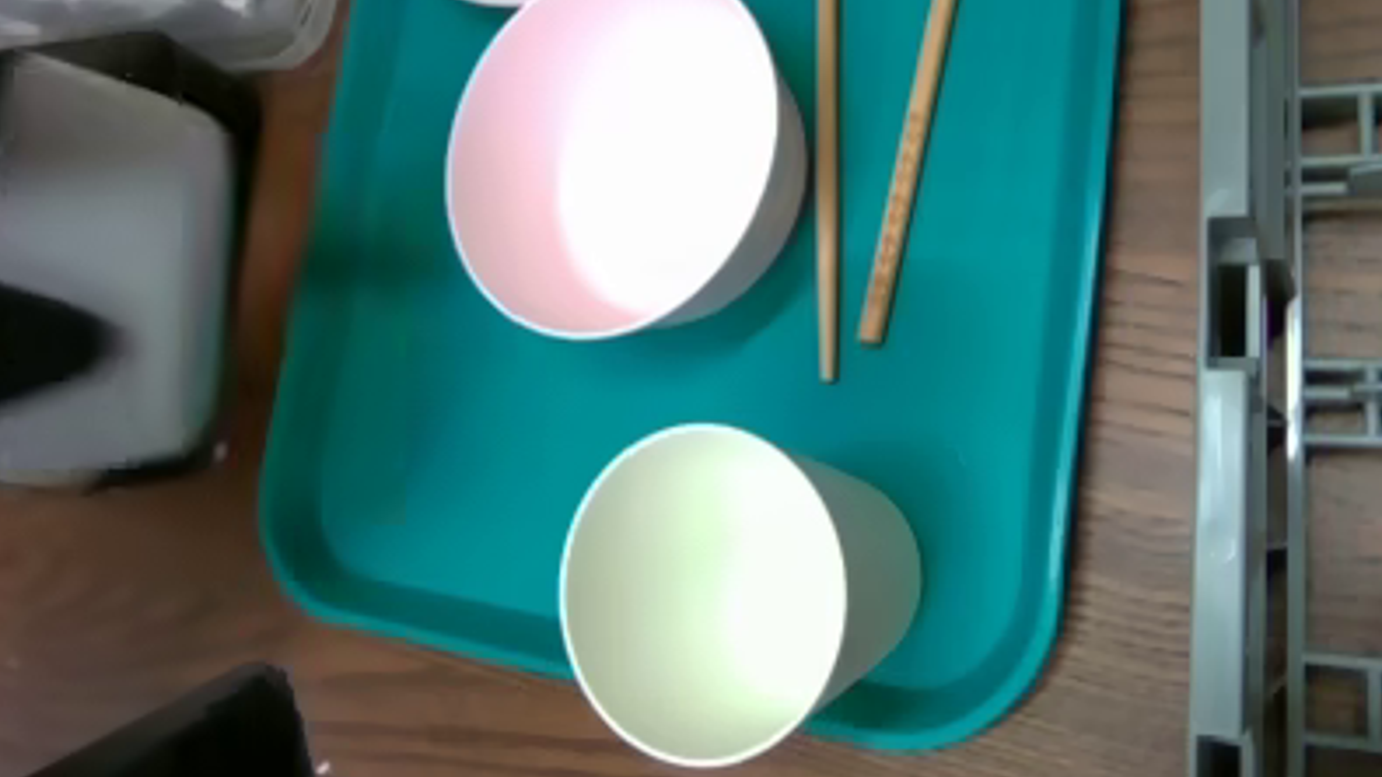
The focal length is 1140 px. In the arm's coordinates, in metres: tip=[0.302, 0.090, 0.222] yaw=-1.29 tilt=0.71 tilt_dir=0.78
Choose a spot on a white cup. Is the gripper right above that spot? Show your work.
White cup: at (739, 575)
Going straight down, the gripper lands at: (1170, 587)
Gap right in the image: about -0.097 m
Gap up in the image: about 0.003 m
Image right, in the arm's axes = (cos(yaw), sin(yaw)) = (cos(-1.29), sin(-1.29)) = (0.277, -0.961)
Image up, in the arm's axes = (-sin(yaw), cos(yaw)) = (0.961, 0.277)
Move = gap right * image right + gap up * image up = -0.097 * (0.277, -0.961) + 0.003 * (0.961, 0.277) = (-0.024, 0.094) m
Goal = tip + move = (0.302, 0.090) + (-0.024, 0.094) = (0.278, 0.184) m
Length of the move = sqrt((-0.024)^2 + 0.094^2) = 0.097 m
Lined up (within 0.02 m)? 0.097 >= 0.02, so no
